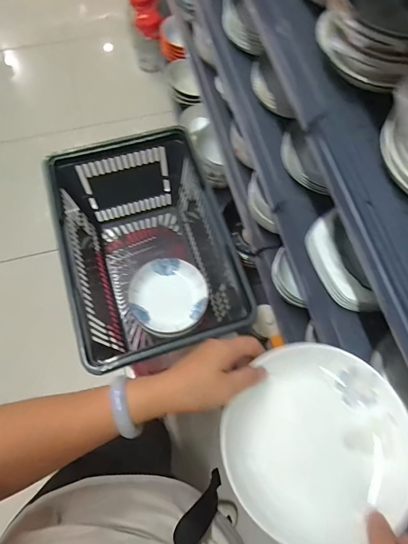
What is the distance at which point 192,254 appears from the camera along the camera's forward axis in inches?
36.45

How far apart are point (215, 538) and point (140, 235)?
71.8 cm

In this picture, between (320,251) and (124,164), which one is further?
(124,164)

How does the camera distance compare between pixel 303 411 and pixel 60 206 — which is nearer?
pixel 303 411

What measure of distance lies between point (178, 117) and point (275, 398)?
1286 millimetres

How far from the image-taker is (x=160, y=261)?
0.816 m

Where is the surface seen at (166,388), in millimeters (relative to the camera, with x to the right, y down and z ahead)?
(-35, 109, 331)

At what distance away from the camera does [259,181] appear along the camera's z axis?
0.822m

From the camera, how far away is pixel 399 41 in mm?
438

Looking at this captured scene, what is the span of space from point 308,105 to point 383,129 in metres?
0.121

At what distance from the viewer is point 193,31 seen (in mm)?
1081

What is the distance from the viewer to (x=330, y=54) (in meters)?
0.516

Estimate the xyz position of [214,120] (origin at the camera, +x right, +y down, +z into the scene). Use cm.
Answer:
(3.3, -46.1, 108.0)

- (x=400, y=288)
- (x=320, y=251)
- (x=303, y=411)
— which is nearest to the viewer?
(x=303, y=411)

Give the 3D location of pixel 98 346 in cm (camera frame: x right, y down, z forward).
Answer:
(-22.6, 16.0, 75.6)

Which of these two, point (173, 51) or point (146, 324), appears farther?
point (173, 51)

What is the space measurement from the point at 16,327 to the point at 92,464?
1062 millimetres

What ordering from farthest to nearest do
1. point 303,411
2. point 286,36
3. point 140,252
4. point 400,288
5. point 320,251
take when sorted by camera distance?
point 140,252 → point 320,251 → point 286,36 → point 400,288 → point 303,411

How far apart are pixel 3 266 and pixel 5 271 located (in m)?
0.021

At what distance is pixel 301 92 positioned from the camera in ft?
1.775

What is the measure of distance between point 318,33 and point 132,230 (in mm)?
610

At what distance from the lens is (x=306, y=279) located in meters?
0.713

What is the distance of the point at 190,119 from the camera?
1347 mm
